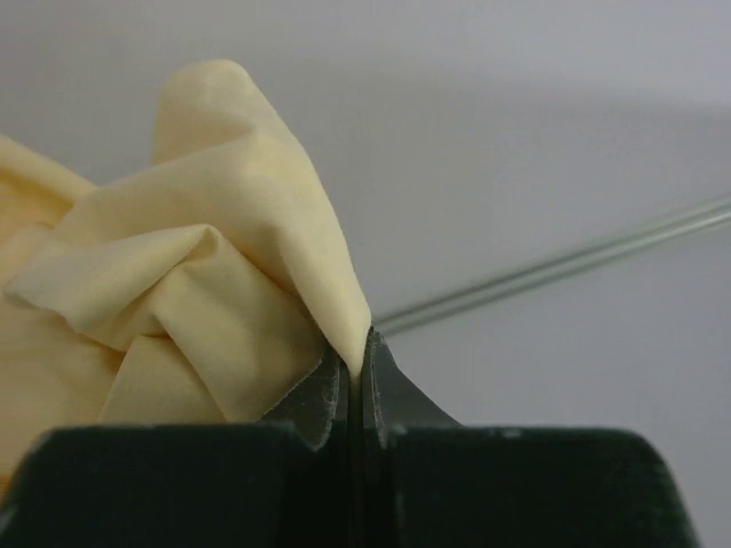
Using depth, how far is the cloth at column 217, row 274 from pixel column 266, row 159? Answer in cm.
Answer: 3.6cm
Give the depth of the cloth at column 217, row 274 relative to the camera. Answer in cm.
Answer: 12.8cm
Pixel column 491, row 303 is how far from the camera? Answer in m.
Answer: 0.622m
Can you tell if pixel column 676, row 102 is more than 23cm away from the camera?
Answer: yes
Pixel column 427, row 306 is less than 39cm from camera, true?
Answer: no
